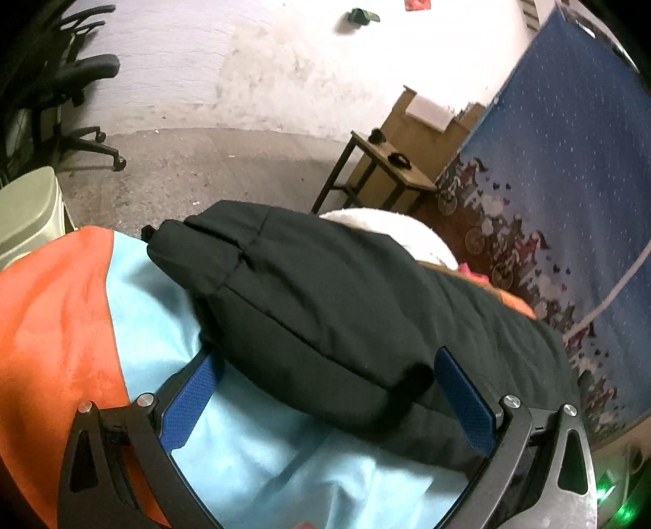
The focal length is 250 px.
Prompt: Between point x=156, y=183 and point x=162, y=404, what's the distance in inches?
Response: 46 in

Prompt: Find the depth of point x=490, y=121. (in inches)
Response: 26 in

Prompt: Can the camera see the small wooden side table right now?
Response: yes

